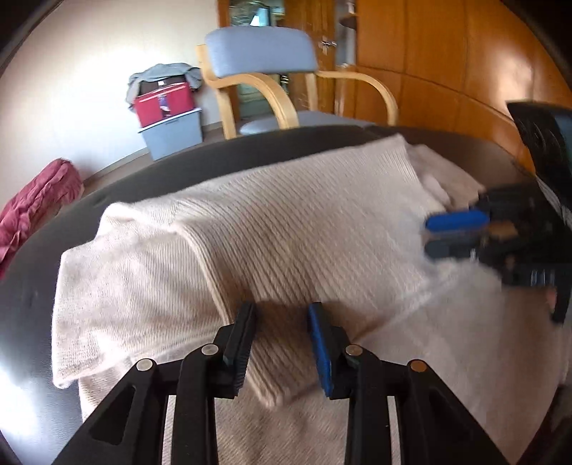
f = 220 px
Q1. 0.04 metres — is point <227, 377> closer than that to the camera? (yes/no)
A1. No.

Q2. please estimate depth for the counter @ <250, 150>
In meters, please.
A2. 0.308

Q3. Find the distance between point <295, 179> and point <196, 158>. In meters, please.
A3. 0.205

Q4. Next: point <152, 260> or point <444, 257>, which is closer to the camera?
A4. point <444, 257>

